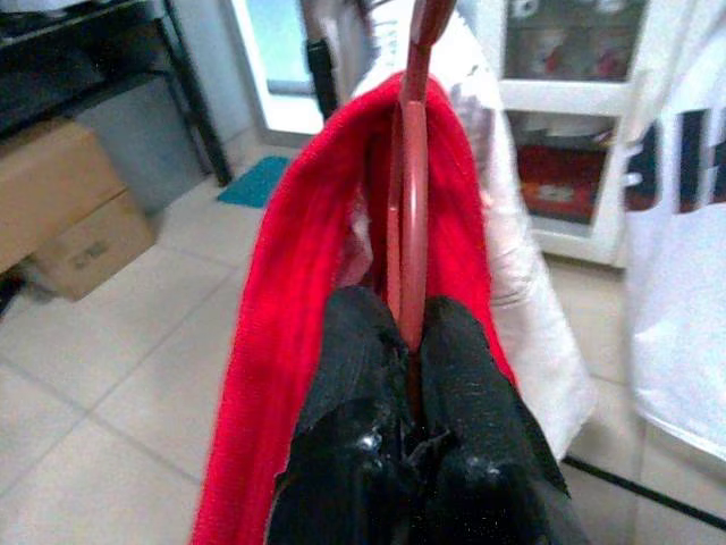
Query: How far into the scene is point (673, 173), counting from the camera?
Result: About 417 mm.
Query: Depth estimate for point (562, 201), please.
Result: About 1098 mm.
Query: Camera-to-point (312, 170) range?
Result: About 125 mm.
